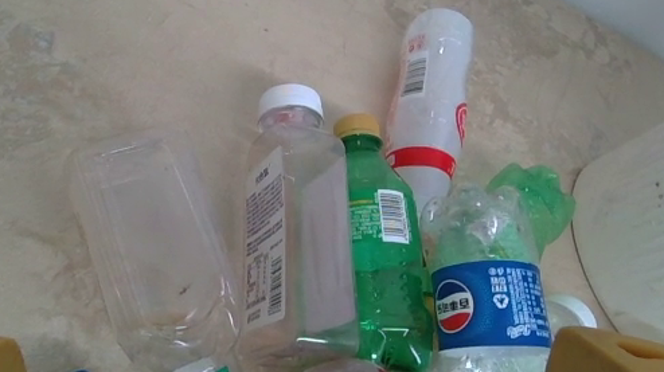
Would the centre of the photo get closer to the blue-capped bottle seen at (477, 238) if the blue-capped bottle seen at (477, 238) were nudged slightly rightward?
no
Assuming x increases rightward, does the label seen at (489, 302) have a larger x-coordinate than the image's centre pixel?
yes
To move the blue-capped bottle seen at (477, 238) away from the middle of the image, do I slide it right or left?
right
